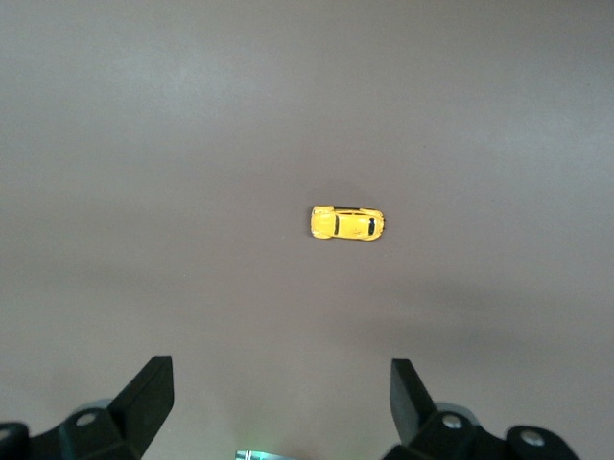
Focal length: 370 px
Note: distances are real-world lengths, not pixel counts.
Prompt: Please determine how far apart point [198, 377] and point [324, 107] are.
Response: 48.0 centimetres.

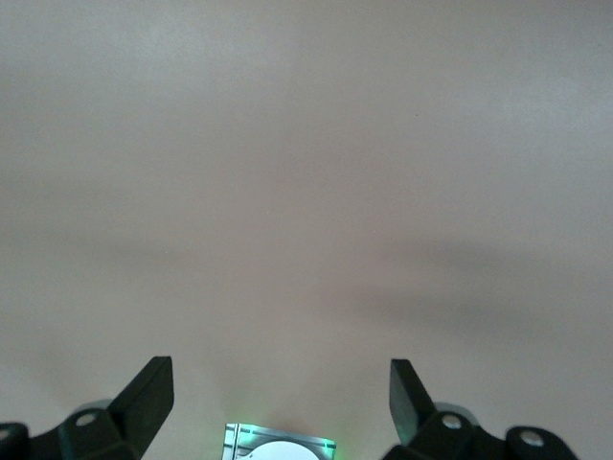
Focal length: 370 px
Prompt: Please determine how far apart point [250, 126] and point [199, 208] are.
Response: 14.1 centimetres.

